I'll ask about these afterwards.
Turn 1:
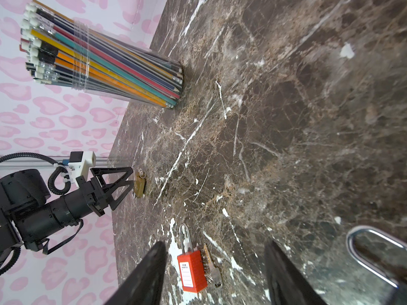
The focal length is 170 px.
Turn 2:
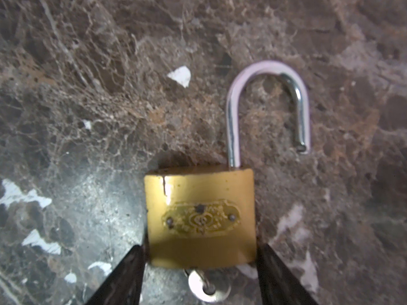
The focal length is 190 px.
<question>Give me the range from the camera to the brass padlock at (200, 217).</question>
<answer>3.2 inches</answer>
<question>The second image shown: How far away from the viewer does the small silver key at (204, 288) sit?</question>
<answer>3.8 inches</answer>
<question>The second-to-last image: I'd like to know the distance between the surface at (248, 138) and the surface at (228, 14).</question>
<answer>6.1 inches</answer>
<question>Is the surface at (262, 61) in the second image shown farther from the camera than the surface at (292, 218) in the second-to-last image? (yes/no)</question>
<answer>no</answer>
